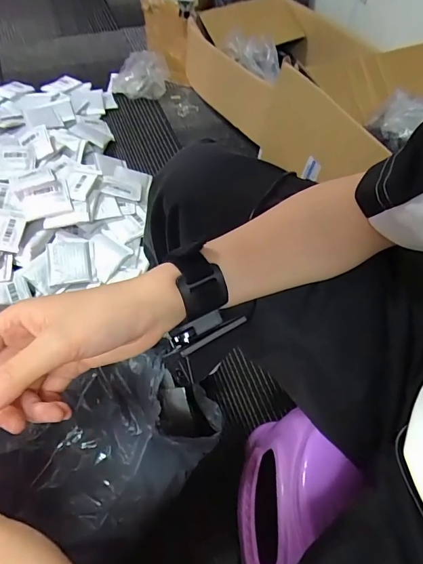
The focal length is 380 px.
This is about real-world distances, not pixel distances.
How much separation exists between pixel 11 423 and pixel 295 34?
1.74m

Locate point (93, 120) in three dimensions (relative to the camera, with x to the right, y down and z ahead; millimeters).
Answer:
(-397, -543, 1290)

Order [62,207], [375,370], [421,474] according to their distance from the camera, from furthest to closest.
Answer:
1. [62,207]
2. [375,370]
3. [421,474]

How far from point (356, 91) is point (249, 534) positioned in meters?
1.07

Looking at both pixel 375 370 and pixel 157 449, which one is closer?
pixel 375 370

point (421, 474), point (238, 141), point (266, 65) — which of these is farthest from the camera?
point (238, 141)

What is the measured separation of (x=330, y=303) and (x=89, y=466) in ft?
1.37

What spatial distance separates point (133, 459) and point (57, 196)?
687 millimetres

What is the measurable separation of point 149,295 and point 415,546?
287 mm

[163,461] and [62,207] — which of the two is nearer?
[163,461]

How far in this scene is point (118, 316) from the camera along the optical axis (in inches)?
9.22

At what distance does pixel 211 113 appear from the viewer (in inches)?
51.60

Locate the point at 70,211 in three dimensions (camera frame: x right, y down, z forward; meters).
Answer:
(-0.350, -0.176, 0.955)

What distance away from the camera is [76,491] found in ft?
1.76

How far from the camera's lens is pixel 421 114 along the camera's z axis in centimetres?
78.5

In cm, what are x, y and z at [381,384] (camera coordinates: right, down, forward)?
(15.5, 9.4, 35.1)

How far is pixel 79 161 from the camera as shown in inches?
43.11

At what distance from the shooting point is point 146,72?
4.364 ft

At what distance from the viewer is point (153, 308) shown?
9.70 inches

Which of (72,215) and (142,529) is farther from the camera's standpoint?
(72,215)

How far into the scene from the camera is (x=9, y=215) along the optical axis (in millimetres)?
937

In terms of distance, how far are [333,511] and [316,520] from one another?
0.02 metres

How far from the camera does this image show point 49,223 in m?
0.94
